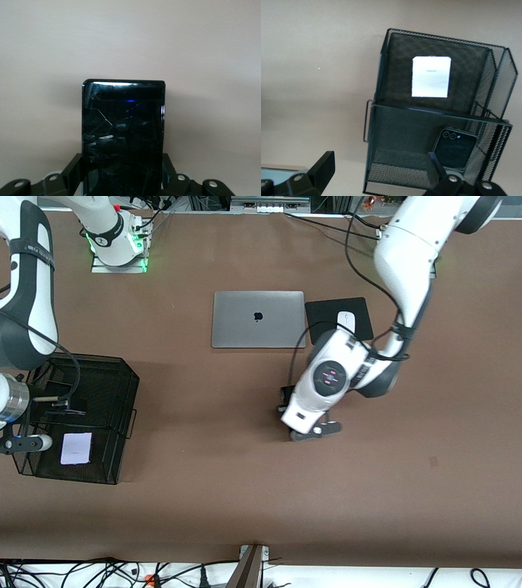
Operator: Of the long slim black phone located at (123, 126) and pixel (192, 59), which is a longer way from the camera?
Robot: Pixel (192, 59).
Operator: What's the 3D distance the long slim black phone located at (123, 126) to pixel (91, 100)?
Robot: 3.5cm.
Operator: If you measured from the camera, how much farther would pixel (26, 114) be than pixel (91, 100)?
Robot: 6.7cm.
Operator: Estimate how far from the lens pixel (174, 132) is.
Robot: 21.6cm.
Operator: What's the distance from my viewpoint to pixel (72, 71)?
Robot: 19.1cm.
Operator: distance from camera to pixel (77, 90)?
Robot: 19.6cm.
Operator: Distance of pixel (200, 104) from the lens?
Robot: 21.1cm.
